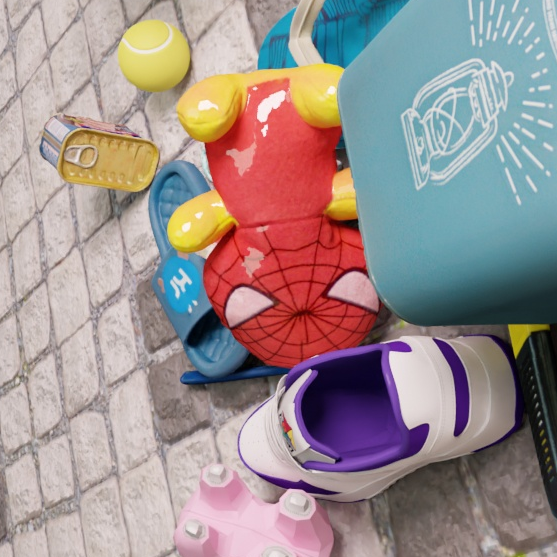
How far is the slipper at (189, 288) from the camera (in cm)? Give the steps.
Edge pixels: (166, 164), (215, 379)
Actual size parallel to the image plane: about 18.7 cm
Size in the image = sqrt((215 - 166)^2 + (379 - 164)^2) = 221 px
Focal length: about 920 px
Distance = focal length * actual size / size in the image = 920 * 18.7 / 221 = 77.8 cm
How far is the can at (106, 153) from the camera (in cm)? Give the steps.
Edge pixels: (39, 145), (158, 163)
Actual size parallel to the image plane: about 11.5 cm
Size in the image = sqrt((158 - 39)^2 + (163 - 145)^2) = 120 px
Distance = focal length * actual size / size in the image = 920 * 11.5 / 120 = 88.2 cm
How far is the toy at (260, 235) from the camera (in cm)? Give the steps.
Edge pixels: (241, 74), (289, 367)
Actual size parallel to the image plane: about 20.0 cm
Size in the image = sqrt((289 - 241)^2 + (367 - 74)^2) = 297 px
Distance = focal length * actual size / size in the image = 920 * 20.0 / 297 = 62.0 cm
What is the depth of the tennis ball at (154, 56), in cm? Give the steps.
Edge pixels: (117, 56), (190, 56)
Actual size parallel to the image plane: about 6.7 cm
Size in the image = 190 - 117 = 73 px
Distance = focal length * actual size / size in the image = 920 * 6.7 / 73 = 84.4 cm
